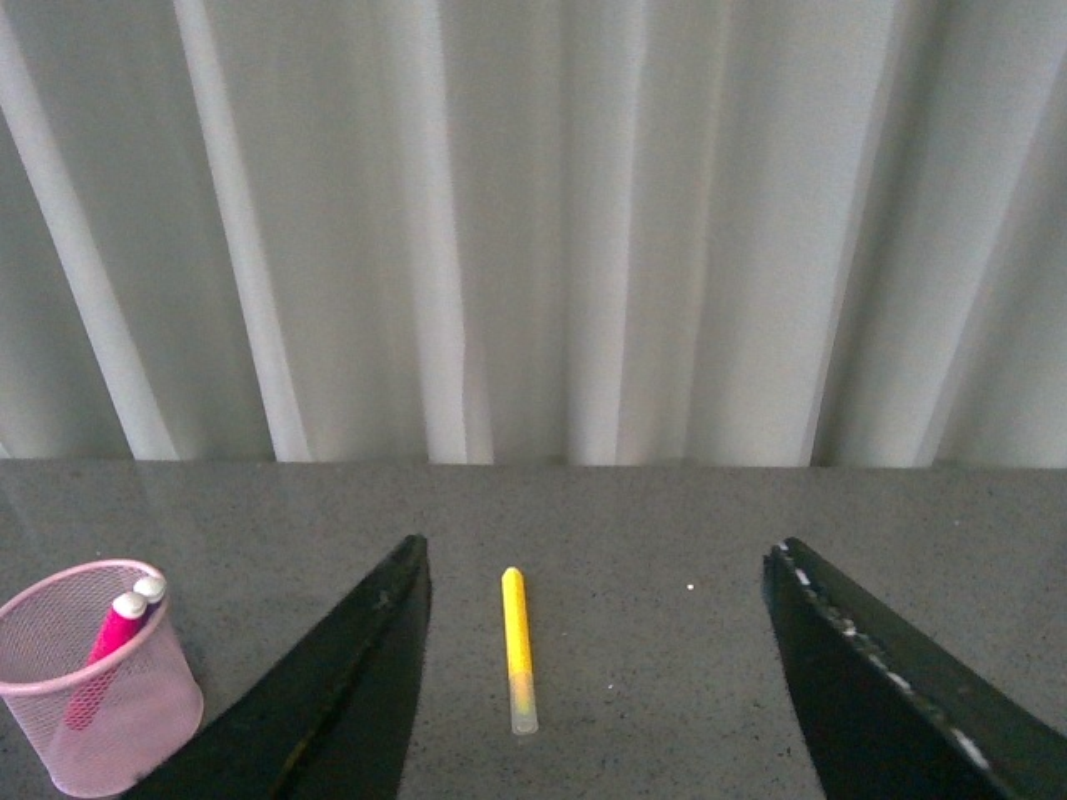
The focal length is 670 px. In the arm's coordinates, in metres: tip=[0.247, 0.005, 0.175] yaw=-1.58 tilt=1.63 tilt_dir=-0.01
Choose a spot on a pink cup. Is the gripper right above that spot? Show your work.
Pink cup: pixel (142, 692)
Spot straight below the gripper: below the image
Offset right in the image: about -0.226 m
Offset up in the image: about 0.165 m
Image right, in the arm's axes = (cos(yaw), sin(yaw)) = (cos(-1.58), sin(-1.58)) = (-0.009, -1.000)
Image up, in the arm's axes = (-sin(yaw), cos(yaw)) = (1.000, -0.009)
Move = offset right * image right + offset up * image up = -0.226 * (-0.009, -1.000) + 0.165 * (1.000, -0.009) = (0.167, 0.225) m
Target = tip + move = (0.247, 0.005) + (0.167, 0.225) = (0.414, 0.230) m
Distance to move = sqrt(0.167^2 + 0.225^2) = 0.280 m
Lined up (within 0.02 m)? 0.280 >= 0.02, so no
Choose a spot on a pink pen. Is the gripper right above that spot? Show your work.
Pink pen: pixel (120, 625)
Spot straight below the gripper: below the image
Offset right in the image: about -0.220 m
Offset up in the image: about 0.162 m
Image right, in the arm's axes = (cos(yaw), sin(yaw)) = (cos(-1.58), sin(-1.58)) = (-0.009, -1.000)
Image up, in the arm's axes = (-sin(yaw), cos(yaw)) = (1.000, -0.009)
Move = offset right * image right + offset up * image up = -0.220 * (-0.009, -1.000) + 0.162 * (1.000, -0.009) = (0.164, 0.219) m
Target = tip + move = (0.247, 0.005) + (0.164, 0.219) = (0.411, 0.224) m
Distance to move = sqrt(0.164^2 + 0.219^2) = 0.274 m
Lined up (within 0.02 m)? 0.274 >= 0.02, so no
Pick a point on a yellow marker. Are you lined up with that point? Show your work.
Yellow marker: pixel (517, 629)
Spot straight below the gripper: below the image
Offset right in the image: about -0.029 m
Offset up in the image: about 0.260 m
Image right, in the arm's axes = (cos(yaw), sin(yaw)) = (cos(-1.58), sin(-1.58)) = (-0.009, -1.000)
Image up, in the arm's axes = (-sin(yaw), cos(yaw)) = (1.000, -0.009)
Move = offset right * image right + offset up * image up = -0.029 * (-0.009, -1.000) + 0.260 * (1.000, -0.009) = (0.260, 0.027) m
Target = tip + move = (0.247, 0.005) + (0.260, 0.027) = (0.507, 0.032) m
Distance to move = sqrt(0.260^2 + 0.027^2) = 0.261 m
Lined up (within 0.02 m)? 0.261 >= 0.02, so no
